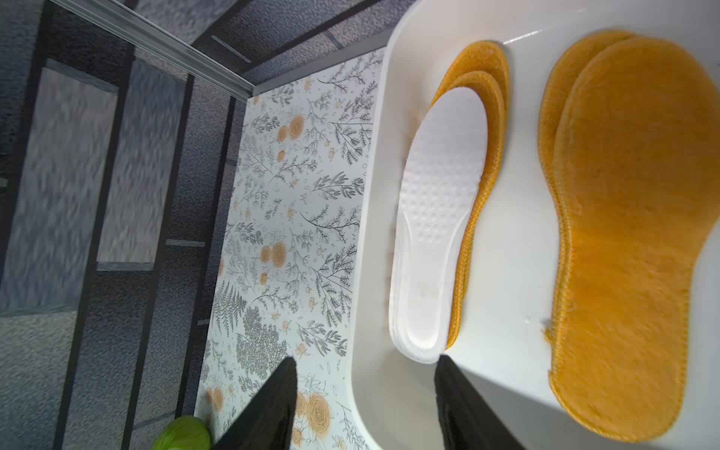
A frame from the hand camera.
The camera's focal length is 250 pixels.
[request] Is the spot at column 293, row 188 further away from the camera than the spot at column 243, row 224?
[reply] nope
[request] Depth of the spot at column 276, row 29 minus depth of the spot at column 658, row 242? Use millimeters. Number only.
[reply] 253
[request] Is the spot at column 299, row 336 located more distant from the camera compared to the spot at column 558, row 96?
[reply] yep
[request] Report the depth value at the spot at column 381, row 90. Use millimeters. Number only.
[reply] 229
